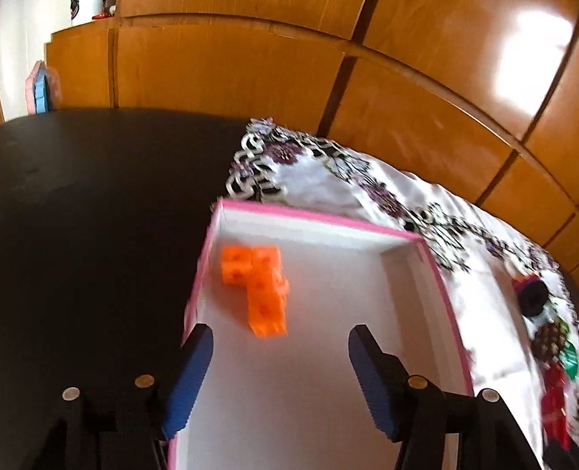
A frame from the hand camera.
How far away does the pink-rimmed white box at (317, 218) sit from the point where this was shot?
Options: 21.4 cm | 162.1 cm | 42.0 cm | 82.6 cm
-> 21.4 cm
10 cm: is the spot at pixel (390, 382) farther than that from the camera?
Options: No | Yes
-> No
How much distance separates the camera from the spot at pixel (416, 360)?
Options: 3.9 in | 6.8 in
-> 6.8 in
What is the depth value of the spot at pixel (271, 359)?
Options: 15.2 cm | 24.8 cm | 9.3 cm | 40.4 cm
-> 15.2 cm
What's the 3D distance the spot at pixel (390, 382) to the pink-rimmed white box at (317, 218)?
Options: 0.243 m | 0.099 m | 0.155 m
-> 0.155 m
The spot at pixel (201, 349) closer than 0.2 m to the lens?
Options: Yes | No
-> Yes
